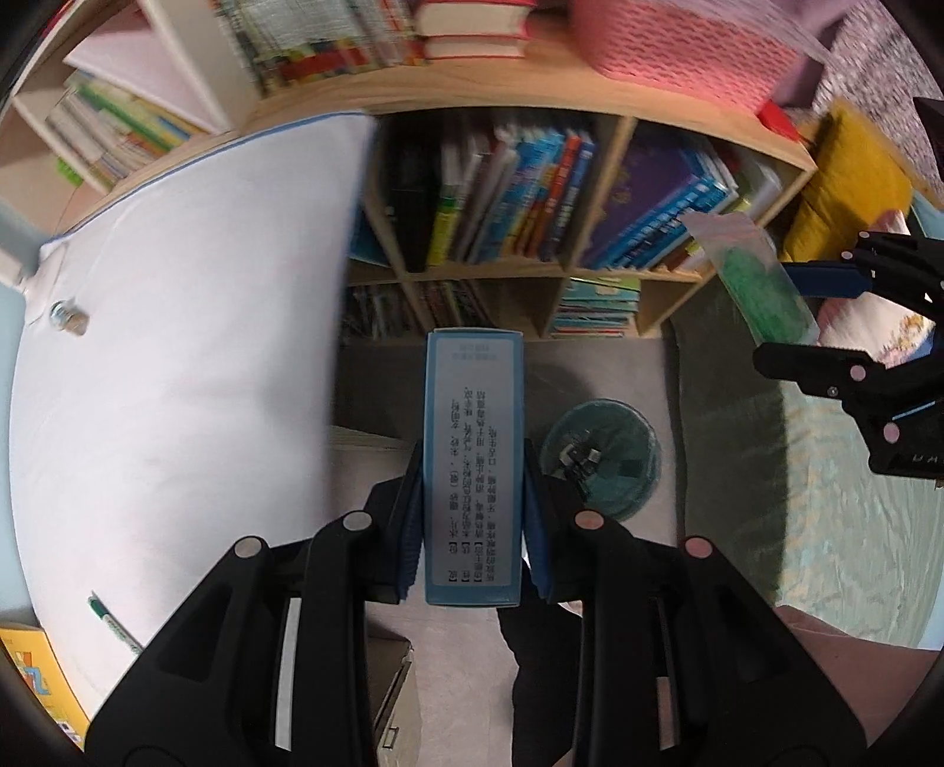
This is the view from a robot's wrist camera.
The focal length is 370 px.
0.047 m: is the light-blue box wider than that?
No.
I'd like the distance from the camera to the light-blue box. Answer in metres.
Estimated at 0.096 m.
